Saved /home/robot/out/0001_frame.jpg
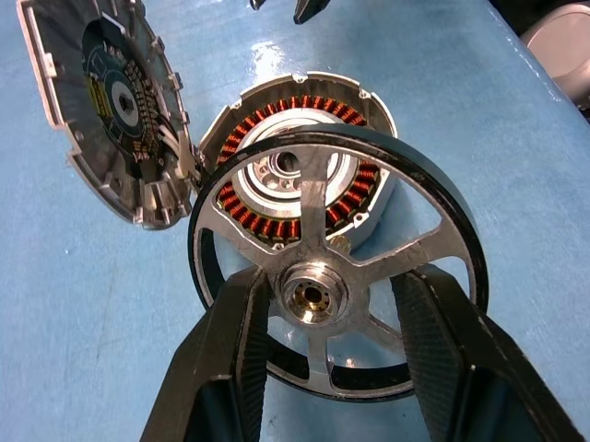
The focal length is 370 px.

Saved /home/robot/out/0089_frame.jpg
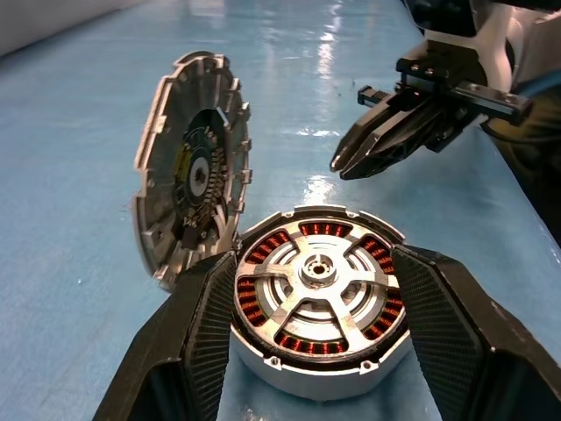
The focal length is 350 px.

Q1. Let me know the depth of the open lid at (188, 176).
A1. About 0.128 metres.

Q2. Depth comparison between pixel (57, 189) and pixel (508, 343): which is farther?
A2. Pixel (57, 189).

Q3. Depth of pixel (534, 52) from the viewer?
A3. About 0.234 metres.

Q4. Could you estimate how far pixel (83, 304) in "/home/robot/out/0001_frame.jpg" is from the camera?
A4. About 0.189 metres.

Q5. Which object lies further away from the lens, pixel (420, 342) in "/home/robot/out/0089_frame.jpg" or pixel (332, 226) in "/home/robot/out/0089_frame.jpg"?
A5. Pixel (332, 226) in "/home/robot/out/0089_frame.jpg".

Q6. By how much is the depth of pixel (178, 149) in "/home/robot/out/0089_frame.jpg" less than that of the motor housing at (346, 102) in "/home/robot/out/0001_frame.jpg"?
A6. 0.063 metres.

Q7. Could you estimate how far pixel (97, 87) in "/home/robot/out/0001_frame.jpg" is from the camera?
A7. About 0.110 metres.

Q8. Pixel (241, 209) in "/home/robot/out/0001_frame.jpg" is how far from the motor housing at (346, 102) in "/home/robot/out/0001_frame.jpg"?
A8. About 0.072 metres.

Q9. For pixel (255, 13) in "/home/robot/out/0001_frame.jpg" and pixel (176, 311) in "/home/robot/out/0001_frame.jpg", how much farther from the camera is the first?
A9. About 0.075 metres.

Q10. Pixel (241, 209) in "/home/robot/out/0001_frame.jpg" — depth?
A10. About 0.162 metres.

